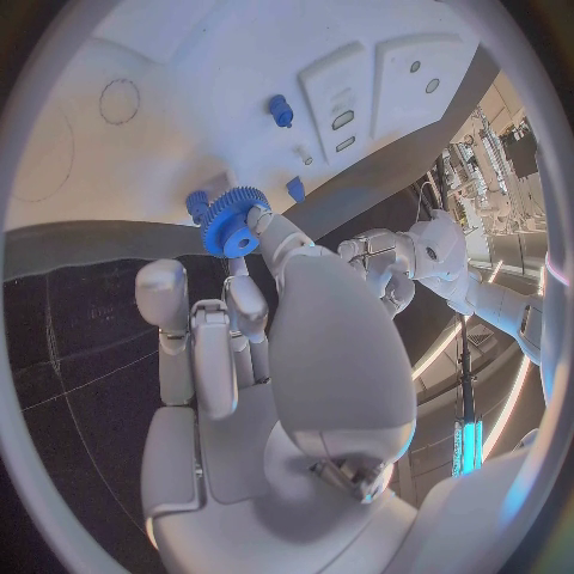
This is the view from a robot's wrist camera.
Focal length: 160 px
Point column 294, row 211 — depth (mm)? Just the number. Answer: 295
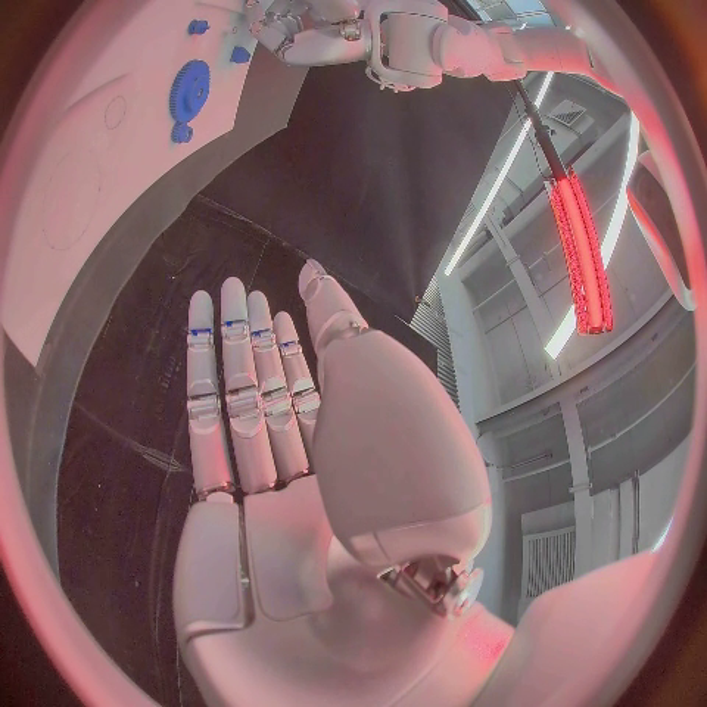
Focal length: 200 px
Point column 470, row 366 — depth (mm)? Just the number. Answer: 1858
